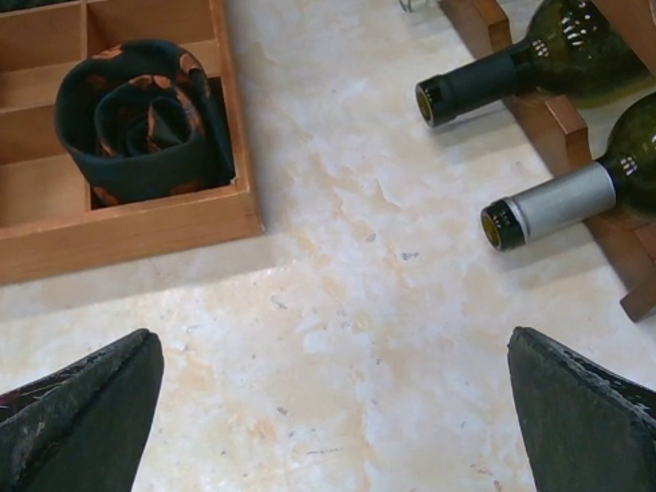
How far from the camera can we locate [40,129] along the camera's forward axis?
371 mm

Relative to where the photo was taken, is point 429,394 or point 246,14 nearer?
point 429,394

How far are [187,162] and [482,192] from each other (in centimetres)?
18.0

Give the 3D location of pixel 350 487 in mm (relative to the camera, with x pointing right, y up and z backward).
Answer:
(12, -122, -289)

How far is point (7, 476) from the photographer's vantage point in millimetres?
82

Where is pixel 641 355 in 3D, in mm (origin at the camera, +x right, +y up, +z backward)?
(173, -61, -310)

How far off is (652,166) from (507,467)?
0.177 m

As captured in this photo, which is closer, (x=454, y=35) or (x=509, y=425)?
(x=509, y=425)

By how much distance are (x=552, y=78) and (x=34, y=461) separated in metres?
0.353

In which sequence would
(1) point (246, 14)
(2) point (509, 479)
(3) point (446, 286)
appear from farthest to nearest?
(1) point (246, 14), (3) point (446, 286), (2) point (509, 479)

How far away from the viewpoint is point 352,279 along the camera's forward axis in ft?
1.121

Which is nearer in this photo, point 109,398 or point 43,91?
point 109,398

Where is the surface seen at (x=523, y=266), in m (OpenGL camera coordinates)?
(0.116, -0.012, -0.338)

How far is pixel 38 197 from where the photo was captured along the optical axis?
1.233 feet

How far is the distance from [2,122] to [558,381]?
361mm

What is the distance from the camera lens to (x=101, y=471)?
0.111 metres

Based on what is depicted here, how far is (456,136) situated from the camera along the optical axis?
385 mm

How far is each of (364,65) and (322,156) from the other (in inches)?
3.30

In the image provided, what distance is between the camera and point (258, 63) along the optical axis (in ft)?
1.393

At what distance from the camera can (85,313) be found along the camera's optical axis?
342mm

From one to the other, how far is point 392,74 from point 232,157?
5.91 inches

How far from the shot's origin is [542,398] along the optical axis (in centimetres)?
12.2

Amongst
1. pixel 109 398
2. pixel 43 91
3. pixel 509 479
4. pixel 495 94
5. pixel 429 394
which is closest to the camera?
pixel 109 398
